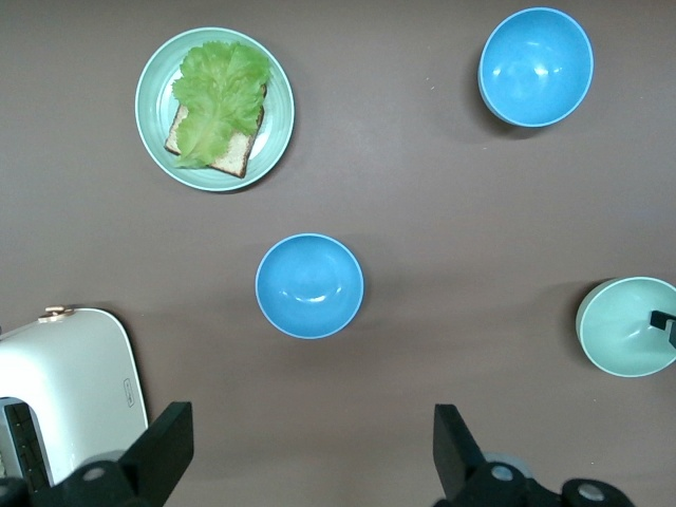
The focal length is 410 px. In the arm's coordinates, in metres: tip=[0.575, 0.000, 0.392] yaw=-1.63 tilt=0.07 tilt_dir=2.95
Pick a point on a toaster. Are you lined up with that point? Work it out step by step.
Toaster: at (71, 396)
Spot straight below the gripper: (336, 260)
Error right in the picture ≈ -0.284 m
Error up in the picture ≈ -0.122 m
Picture right, in the arm's axes = (cos(yaw), sin(yaw)) = (cos(-1.63), sin(-1.63)) = (-0.059, -0.998)
Picture up, in the arm's axes = (-sin(yaw), cos(yaw)) = (0.998, -0.059)
Move = error right · picture right + error up · picture up = -0.284 · (-0.059, -0.998) + (-0.122) · (0.998, -0.059) = (-0.105, 0.291) m
New position = tip + move = (0.575, 0.000) + (-0.105, 0.291) = (0.470, 0.291) m
Distance to move = √((-0.105)² + 0.291²) = 0.309 m
Lined up (within 0.02 m)? 0.309 ≥ 0.02, so no
